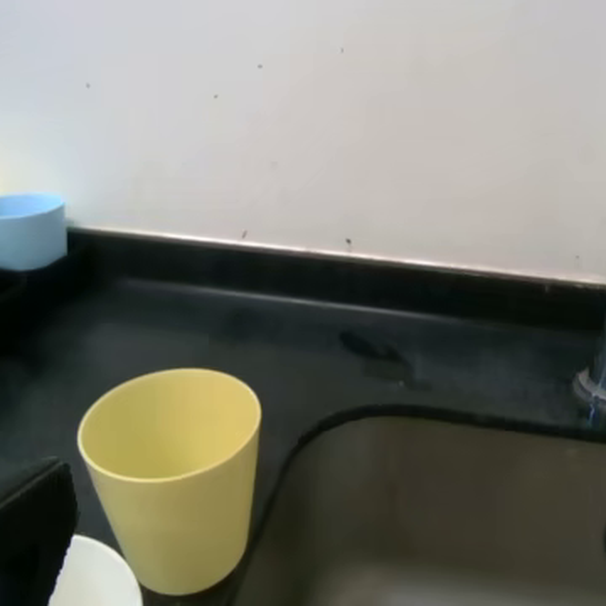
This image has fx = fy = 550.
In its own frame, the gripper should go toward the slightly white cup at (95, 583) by 115 millimeters left and 157 millimeters down.
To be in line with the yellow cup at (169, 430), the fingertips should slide 89 millimeters left.
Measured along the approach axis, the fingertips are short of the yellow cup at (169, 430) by 138 millimeters.
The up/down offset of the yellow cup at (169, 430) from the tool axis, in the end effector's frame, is 110 millimeters down.
